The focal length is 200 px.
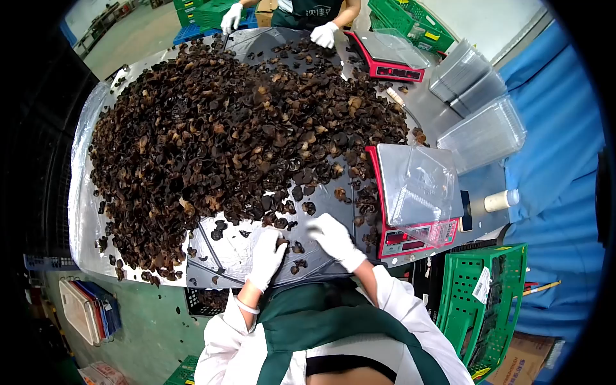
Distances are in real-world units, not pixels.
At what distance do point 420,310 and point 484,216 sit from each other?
68.3 cm

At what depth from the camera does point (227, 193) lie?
498 millimetres

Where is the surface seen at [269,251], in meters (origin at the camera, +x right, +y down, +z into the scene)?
(-0.091, 0.127, 0.443)

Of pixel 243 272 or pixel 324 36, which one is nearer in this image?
pixel 243 272

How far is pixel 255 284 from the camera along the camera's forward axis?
16.12 inches

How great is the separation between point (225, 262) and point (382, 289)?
0.398 meters

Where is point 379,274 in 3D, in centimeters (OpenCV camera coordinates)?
(15.6, 17.0, 39.1)

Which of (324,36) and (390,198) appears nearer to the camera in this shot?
(390,198)

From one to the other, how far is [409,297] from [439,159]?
1.387 feet

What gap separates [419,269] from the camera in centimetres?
76.0

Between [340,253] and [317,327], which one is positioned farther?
[340,253]

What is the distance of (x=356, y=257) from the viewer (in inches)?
16.71

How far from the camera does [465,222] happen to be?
1.954 ft

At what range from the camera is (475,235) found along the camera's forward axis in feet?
2.016

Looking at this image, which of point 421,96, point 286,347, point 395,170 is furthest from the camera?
point 421,96

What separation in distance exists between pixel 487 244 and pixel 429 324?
70.9cm

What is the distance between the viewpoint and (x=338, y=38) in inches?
30.72

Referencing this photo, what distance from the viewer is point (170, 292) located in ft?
3.738

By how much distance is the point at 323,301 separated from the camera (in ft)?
1.217

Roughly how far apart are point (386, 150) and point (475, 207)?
568mm

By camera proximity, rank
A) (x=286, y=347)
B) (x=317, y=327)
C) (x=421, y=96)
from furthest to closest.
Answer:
(x=421, y=96) → (x=317, y=327) → (x=286, y=347)

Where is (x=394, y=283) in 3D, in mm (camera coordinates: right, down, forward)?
(187, 190, 376)

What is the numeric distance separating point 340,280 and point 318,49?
0.893m
